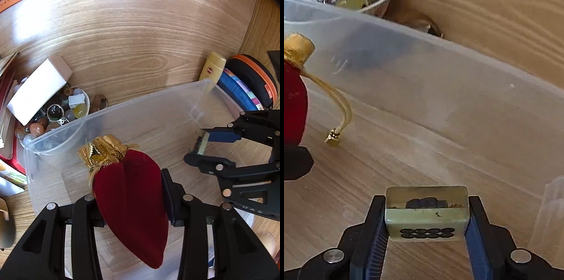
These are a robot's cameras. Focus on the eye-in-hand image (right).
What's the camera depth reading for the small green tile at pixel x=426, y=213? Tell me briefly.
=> The camera is 10.6 cm from the small green tile at pixel x=426, y=213.
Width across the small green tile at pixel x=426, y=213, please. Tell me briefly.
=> roughly 3.4 cm
